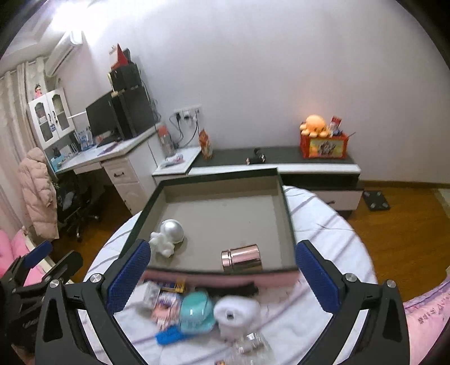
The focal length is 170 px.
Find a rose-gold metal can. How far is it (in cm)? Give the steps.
Position in the image: (241, 257)
Edges: (221, 264), (260, 256)
Apparent size = √((260 − 221)² + (264 − 256)²) = 40 px
True size ≈ 5.3 cm
Distance from the camera = focal length × true size ÷ apparent size = 170 × 5.3 ÷ 40 = 22.5 cm
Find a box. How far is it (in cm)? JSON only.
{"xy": [225, 215], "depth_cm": 35.7}
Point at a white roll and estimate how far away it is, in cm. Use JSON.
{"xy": [238, 312], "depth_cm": 16.2}
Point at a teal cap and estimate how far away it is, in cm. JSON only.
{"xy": [195, 312], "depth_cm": 17.7}
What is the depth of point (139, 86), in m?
1.069
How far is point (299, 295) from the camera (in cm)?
19.7
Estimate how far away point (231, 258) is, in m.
0.225
